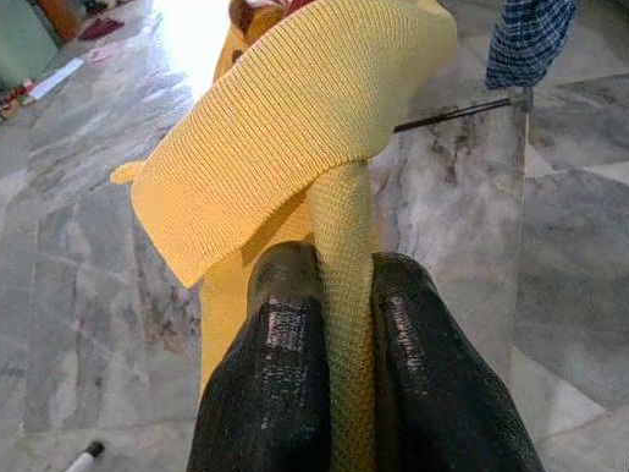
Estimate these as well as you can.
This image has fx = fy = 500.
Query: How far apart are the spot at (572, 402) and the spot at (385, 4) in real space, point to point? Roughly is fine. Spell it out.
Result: Eight hundred ninety-three millimetres.
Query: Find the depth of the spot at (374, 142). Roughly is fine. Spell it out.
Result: One hundred millimetres.
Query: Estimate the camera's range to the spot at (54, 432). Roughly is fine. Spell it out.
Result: One thousand twenty-five millimetres.
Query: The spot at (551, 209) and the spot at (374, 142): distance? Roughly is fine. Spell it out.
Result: One thousand ninety millimetres.
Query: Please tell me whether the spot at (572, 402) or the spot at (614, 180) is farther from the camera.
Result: The spot at (614, 180).
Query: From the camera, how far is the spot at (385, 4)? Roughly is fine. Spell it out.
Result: One hundred four millimetres.
